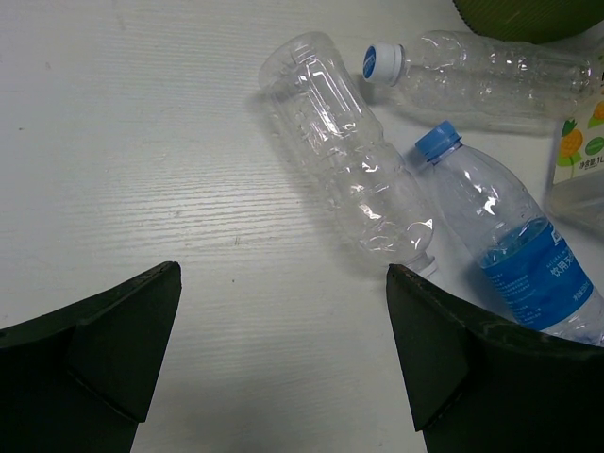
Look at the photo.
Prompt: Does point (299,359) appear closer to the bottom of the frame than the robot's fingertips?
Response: Yes.

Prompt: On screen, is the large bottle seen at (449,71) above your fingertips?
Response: Yes.

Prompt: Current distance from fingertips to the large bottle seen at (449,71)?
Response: About 0.259 m from the large bottle seen at (449,71).

